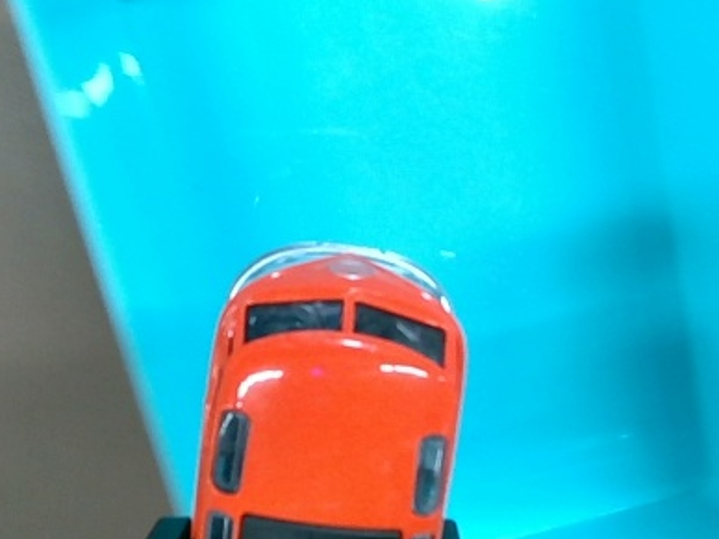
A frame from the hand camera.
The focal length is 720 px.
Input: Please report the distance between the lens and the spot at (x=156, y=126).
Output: 31.3 centimeters
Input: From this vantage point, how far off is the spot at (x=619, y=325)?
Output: 34.3 centimeters
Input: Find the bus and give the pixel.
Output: (x=325, y=460)
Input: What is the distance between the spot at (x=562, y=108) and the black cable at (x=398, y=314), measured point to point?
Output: no black cable visible
